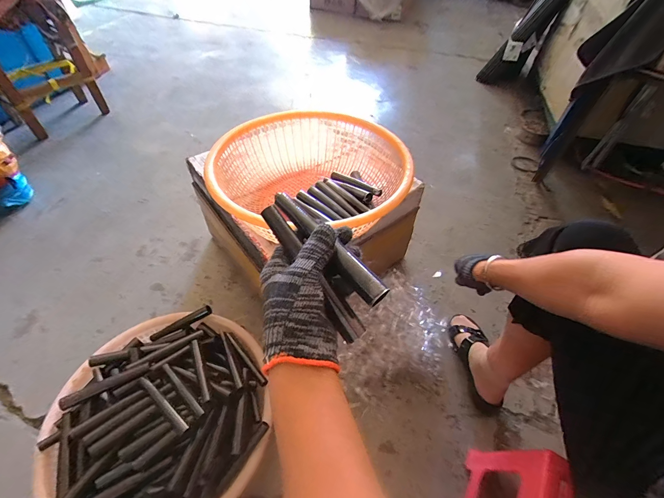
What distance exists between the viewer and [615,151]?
1.24 meters

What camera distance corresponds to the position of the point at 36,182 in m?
1.19

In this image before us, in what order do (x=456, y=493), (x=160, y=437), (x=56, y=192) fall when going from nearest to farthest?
(x=160, y=437), (x=456, y=493), (x=56, y=192)

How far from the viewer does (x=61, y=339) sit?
0.79m

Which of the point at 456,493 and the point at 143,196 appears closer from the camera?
the point at 456,493

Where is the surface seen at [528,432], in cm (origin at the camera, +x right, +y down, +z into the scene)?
(43.4, 40.5, 69.3)

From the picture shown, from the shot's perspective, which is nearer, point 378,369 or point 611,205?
point 378,369

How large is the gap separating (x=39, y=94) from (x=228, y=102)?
2.520 feet

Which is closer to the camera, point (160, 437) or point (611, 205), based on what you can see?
point (160, 437)

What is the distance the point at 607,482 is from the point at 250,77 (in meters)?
2.05

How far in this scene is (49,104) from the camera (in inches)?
52.91

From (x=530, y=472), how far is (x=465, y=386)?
0.28 metres

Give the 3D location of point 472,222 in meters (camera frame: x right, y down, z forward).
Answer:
(0.505, -0.094, 1.128)

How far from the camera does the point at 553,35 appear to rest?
164.5cm

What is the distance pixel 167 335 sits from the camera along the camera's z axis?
2.238 ft

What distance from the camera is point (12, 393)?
71.5 centimetres

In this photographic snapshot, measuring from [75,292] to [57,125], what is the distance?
953mm

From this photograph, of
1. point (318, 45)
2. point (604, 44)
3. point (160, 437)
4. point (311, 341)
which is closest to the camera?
point (311, 341)

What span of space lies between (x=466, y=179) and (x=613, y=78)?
0.51 m

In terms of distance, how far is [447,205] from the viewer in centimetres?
116.5

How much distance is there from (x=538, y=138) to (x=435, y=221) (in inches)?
29.87

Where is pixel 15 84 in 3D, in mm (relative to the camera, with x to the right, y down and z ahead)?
(-1261, -653, 1250)

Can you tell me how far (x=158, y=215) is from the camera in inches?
43.37
